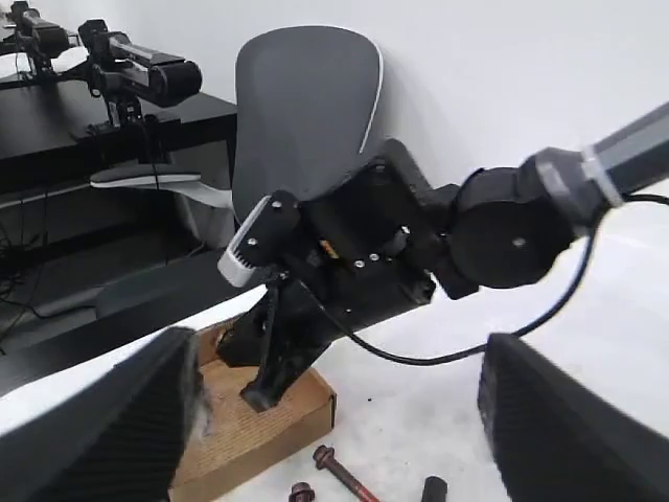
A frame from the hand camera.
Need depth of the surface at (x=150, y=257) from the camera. Estimated at 6.7 ft.
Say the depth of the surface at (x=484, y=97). Close to 2.8 ft.
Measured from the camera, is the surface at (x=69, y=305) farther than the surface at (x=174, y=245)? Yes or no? no
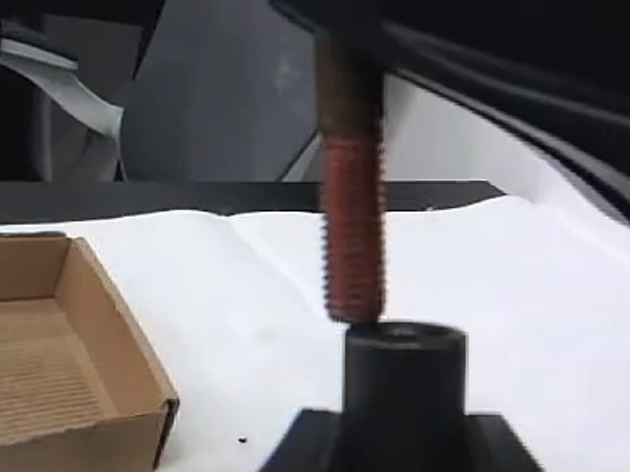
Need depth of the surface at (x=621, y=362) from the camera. Estimated at 1.9 ft.
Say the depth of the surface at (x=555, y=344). Close to 1.9 ft.
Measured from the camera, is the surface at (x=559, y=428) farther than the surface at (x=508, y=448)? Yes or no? yes
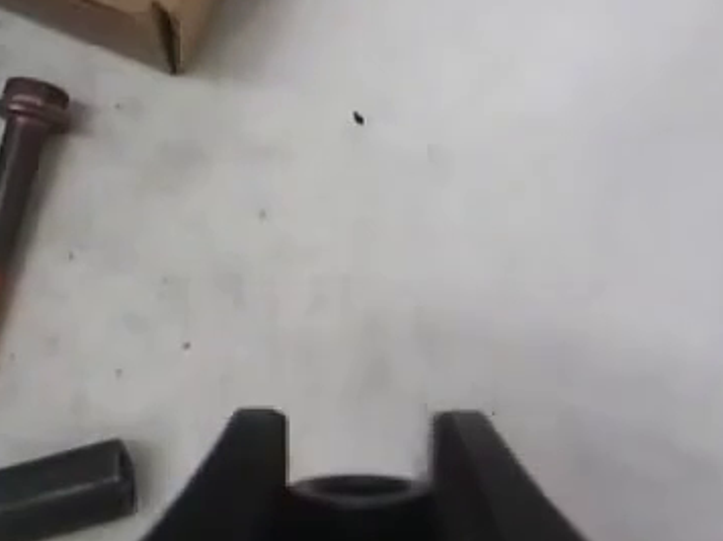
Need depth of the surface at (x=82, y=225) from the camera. Estimated at 0.8 ft.
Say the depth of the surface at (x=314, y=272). Close to 0.8 ft.
